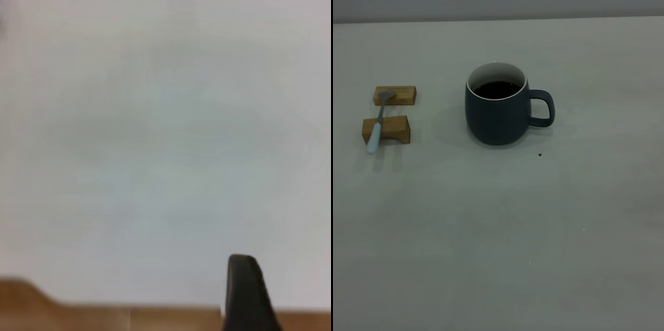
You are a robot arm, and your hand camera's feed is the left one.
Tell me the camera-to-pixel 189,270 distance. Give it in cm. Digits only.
44.1
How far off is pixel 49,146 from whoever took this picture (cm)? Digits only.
48.4
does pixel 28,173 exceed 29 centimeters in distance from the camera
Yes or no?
Yes.
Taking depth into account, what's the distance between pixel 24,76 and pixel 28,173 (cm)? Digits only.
12.3
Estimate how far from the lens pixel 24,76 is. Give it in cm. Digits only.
51.0
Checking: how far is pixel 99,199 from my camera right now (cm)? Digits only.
46.5
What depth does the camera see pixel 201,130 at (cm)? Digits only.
49.3
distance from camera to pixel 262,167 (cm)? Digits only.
48.1
